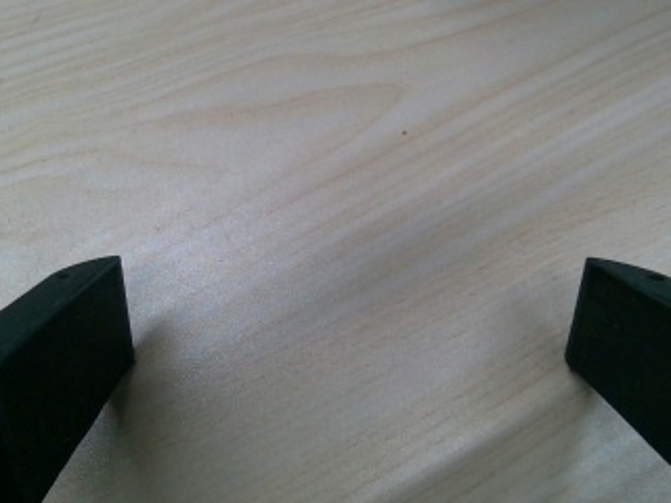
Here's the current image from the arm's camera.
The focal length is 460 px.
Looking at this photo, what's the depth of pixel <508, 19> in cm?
19.2 cm.
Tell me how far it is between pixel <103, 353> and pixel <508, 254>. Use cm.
11.9 cm.
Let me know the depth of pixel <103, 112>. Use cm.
15.8 cm.
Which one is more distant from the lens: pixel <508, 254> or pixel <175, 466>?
Pixel <508, 254>.
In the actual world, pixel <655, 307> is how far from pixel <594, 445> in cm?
6.2 cm.
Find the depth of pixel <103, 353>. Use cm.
8.2 cm.
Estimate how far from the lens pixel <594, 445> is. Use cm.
12.4 cm.
